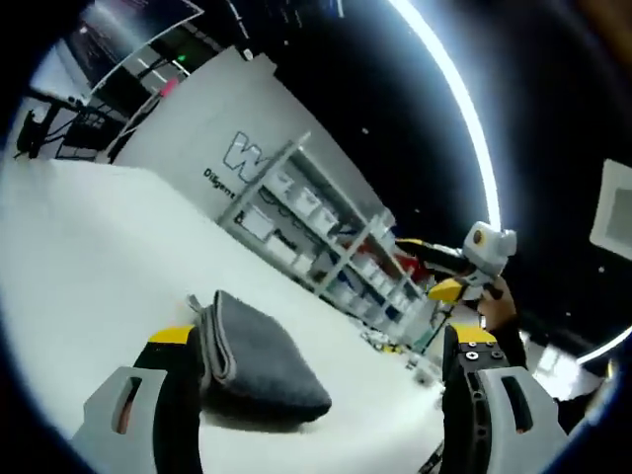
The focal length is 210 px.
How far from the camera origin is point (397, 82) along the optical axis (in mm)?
1823

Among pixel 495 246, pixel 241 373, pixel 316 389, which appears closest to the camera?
pixel 241 373

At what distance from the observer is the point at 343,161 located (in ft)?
10.102

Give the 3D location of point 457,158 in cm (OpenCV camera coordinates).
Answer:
(177.2, -100.5, 213.9)

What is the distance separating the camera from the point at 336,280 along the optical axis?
124.96 inches

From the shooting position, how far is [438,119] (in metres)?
1.905

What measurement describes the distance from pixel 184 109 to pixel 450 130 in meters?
3.245

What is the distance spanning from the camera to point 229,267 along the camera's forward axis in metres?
0.610

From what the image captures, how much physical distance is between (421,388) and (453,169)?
2.626 meters

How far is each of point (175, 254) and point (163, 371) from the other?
309 millimetres

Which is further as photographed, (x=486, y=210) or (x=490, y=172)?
(x=486, y=210)

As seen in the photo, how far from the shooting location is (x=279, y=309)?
62.1 cm

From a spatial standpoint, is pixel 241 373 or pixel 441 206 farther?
pixel 441 206

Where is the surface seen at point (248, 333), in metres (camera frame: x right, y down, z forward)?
(-0.093, 0.125, 0.241)

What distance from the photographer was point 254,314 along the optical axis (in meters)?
0.313

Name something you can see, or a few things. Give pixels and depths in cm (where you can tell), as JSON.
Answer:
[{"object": "white lettered panel", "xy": [212, 118], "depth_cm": 205.4}, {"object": "folded dark grey towel", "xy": [266, 363], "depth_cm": 20.2}, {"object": "white table", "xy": [99, 257]}]

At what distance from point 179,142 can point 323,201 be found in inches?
84.86

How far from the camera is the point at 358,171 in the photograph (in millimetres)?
3257
